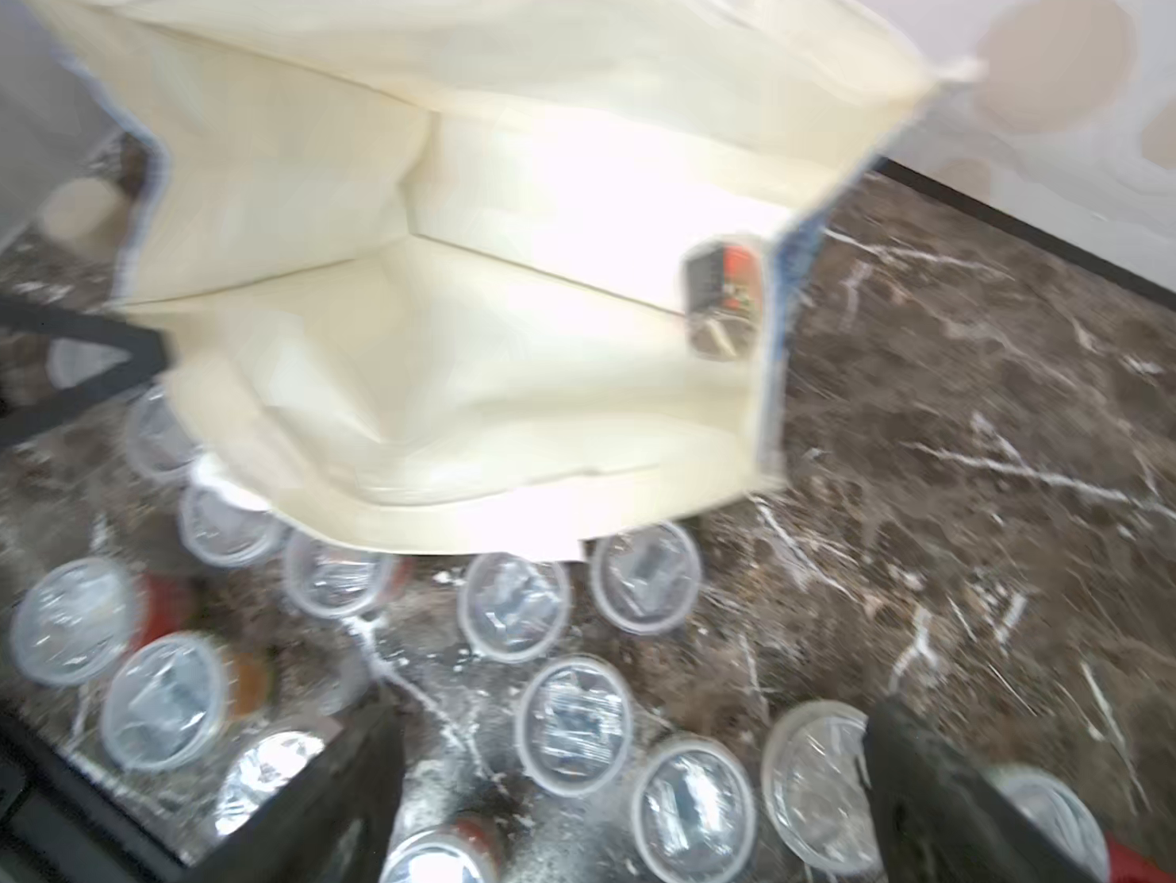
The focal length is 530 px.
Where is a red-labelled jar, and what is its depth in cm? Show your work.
Pixel: (91, 614)
Edges: (64, 565), (120, 658)
Apparent span = sqrt((120 - 64)^2 + (658 - 565)^2) = 109 px
Actual span ≈ 6.9 cm
Distance = focal length * actual span / apparent span = 530 * 6.9 / 109 = 33.6 cm
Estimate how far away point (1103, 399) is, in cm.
43.3
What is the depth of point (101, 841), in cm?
34.3
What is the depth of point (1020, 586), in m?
0.39
